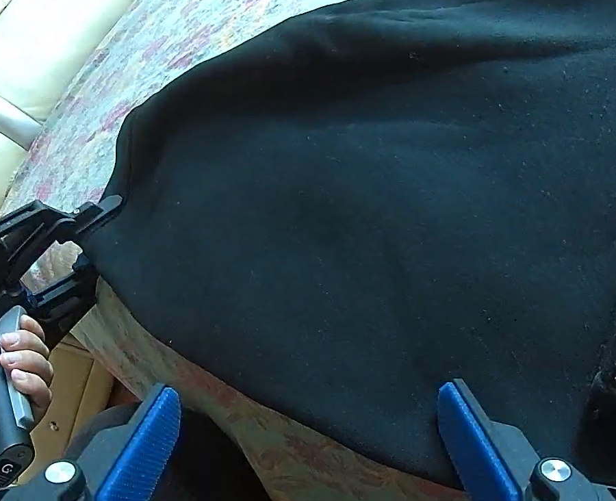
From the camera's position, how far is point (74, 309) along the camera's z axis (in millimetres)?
288

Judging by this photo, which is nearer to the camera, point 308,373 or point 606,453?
point 606,453

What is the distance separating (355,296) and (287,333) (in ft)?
0.105

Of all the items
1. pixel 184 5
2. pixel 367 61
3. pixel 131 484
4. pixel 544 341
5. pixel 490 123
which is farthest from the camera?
pixel 184 5

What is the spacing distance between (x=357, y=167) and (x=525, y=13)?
11.8 cm

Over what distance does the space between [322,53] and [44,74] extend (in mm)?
908

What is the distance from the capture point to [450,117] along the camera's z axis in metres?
0.166

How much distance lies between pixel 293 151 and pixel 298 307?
80mm

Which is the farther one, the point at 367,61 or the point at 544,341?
the point at 367,61

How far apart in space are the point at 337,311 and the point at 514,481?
0.101 m

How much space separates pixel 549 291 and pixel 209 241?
0.163m

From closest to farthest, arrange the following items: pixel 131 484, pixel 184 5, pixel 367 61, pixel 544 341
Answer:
pixel 131 484 → pixel 544 341 → pixel 367 61 → pixel 184 5

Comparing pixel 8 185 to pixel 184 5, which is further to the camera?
pixel 8 185

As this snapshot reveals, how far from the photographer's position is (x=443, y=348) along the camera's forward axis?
0.433ft

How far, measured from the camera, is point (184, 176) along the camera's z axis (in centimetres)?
25.7

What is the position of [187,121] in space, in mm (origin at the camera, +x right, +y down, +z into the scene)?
(-83, -90, 276)

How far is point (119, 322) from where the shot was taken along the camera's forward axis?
283mm

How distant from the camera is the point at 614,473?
3.31 inches

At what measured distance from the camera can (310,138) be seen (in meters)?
0.203

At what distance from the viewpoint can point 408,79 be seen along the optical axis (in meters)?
0.185

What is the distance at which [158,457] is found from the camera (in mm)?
93

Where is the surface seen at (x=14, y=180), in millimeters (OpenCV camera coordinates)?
(-655, -167, 765)

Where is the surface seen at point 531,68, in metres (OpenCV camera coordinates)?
(0.094, -0.079, 0.148)
